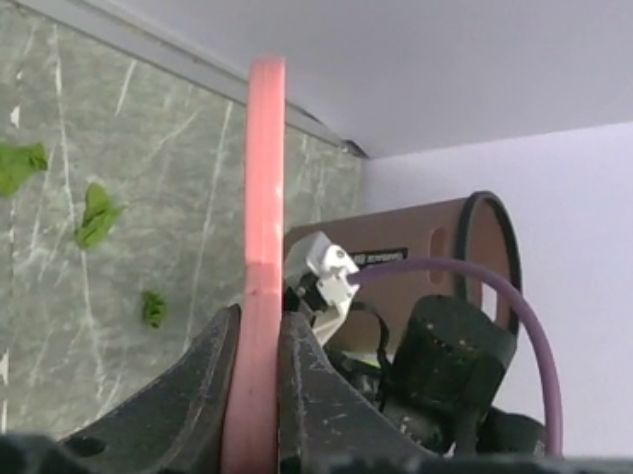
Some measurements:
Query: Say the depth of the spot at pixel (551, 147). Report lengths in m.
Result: 0.940m.
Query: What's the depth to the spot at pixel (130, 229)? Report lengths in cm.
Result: 61.6cm.
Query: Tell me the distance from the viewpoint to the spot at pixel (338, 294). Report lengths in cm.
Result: 41.9cm.
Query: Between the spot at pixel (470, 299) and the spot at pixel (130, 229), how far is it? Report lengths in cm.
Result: 33.2cm.
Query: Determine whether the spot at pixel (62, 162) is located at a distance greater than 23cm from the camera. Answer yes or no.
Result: Yes.
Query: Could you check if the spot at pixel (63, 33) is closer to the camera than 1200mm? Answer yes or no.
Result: Yes.
